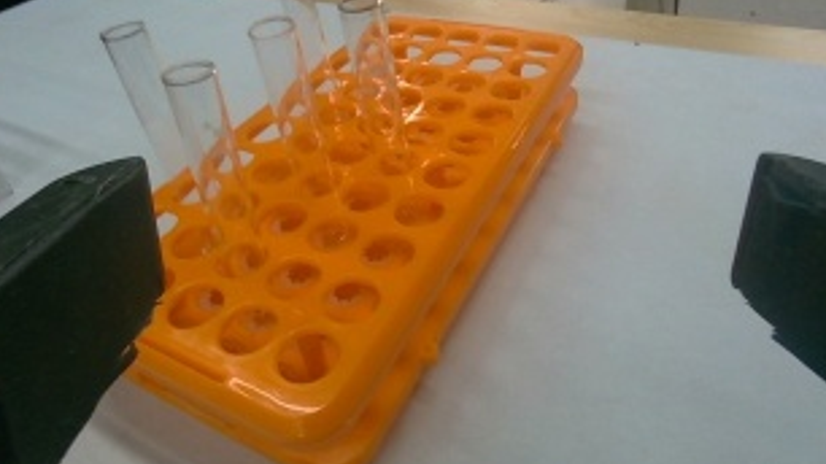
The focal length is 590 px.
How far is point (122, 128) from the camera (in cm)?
38.2
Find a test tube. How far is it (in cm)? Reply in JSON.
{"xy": [128, 41], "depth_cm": 19.5}
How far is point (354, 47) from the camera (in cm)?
19.8
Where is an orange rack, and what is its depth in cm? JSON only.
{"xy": [292, 343], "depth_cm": 17.2}
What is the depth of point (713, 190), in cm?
27.7
